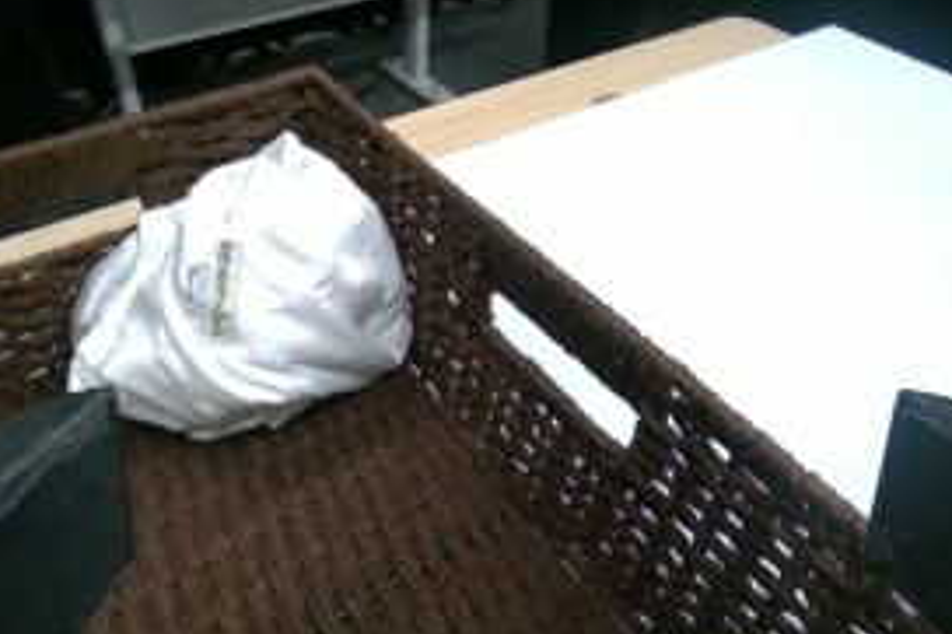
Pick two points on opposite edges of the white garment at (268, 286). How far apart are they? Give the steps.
Actual size ≈ 15.1 cm
Edge pixels: (73, 385), (386, 228)
Size in the image = √((386 - 73)² + (385 - 228)²) = 350 px
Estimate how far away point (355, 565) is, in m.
0.297
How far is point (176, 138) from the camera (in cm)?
33.3
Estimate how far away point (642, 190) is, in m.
0.502
